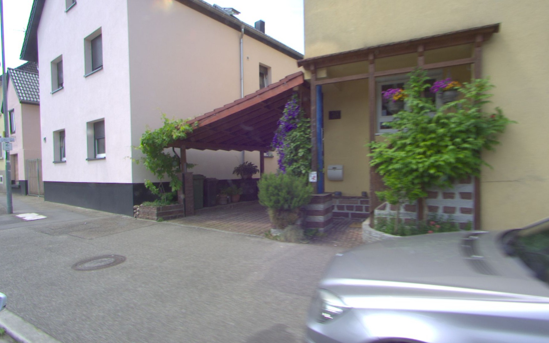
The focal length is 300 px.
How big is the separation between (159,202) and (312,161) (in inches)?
181

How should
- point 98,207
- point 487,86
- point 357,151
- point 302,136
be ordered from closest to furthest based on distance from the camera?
1. point 487,86
2. point 302,136
3. point 357,151
4. point 98,207

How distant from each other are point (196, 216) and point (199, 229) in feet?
6.27

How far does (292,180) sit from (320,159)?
3.08 feet

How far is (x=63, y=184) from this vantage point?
495 inches

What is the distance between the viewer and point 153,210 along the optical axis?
8.36m

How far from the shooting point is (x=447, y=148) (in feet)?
16.7

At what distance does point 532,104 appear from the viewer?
4998 millimetres

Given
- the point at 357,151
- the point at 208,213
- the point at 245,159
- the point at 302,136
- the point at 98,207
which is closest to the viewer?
the point at 302,136

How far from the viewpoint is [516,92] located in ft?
16.7

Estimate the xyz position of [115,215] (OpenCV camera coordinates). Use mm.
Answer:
(-4672, 1256, 8968)

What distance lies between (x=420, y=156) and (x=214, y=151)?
770cm

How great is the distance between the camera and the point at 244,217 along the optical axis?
871 cm

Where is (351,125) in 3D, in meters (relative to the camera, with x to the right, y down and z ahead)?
(1.93, -1.10, 7.64)

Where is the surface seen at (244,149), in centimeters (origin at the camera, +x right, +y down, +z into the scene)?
(-110, -76, 1109)

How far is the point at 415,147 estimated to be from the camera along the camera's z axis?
531cm

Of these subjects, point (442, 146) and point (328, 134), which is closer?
point (442, 146)

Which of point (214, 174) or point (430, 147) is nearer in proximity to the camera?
point (430, 147)

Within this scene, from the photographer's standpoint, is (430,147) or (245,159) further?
(245,159)

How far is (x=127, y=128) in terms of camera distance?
9033mm

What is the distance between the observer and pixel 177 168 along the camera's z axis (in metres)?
9.64

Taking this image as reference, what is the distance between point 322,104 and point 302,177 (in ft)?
5.45

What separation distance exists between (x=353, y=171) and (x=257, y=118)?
3.12 metres
